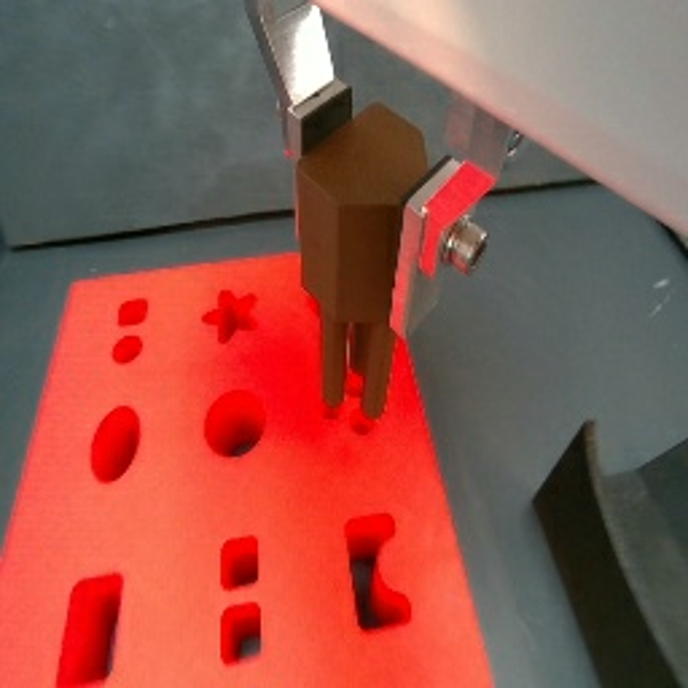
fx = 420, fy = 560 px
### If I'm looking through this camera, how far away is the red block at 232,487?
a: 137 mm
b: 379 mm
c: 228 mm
c

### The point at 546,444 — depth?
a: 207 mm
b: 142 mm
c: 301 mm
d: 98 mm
c

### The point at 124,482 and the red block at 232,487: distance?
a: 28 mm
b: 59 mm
b

